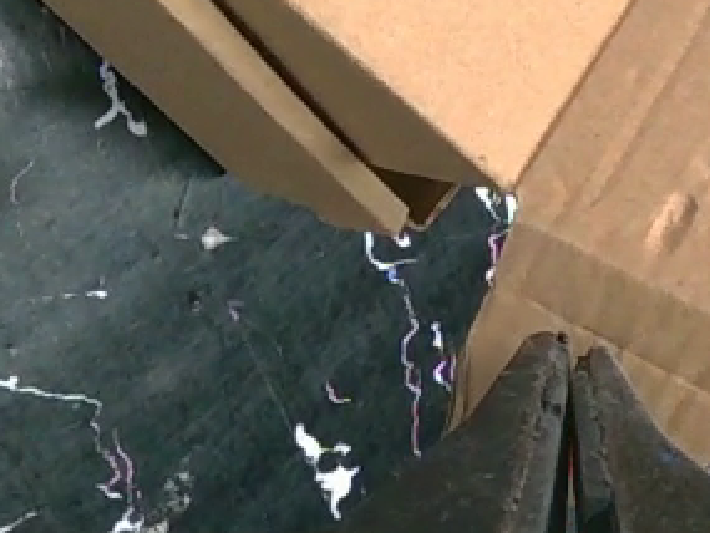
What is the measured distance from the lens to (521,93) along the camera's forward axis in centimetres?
15.9

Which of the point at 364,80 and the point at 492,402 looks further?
the point at 364,80

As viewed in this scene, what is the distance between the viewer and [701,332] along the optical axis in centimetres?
14.1

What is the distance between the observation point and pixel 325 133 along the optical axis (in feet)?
0.558

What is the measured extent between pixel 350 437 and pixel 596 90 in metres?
0.133

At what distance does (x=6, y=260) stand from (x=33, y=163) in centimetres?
1.8

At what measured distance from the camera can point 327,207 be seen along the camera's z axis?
0.192 metres

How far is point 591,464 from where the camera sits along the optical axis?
0.097 m

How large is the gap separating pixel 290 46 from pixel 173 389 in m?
0.100

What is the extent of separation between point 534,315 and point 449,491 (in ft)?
0.209

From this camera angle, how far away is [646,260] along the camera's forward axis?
0.145 meters

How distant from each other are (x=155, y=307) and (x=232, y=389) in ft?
0.092

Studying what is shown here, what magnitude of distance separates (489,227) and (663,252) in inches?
5.37

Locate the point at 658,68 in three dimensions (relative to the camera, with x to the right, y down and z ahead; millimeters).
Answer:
(46, -30, 158)

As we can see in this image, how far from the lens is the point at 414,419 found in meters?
0.280

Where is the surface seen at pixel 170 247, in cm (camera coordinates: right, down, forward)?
(-3.5, -0.4, 22.4)

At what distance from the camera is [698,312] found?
0.141 meters

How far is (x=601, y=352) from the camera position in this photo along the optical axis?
134mm

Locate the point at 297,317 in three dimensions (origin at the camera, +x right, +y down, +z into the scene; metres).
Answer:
(-0.011, 0.011, 0.248)
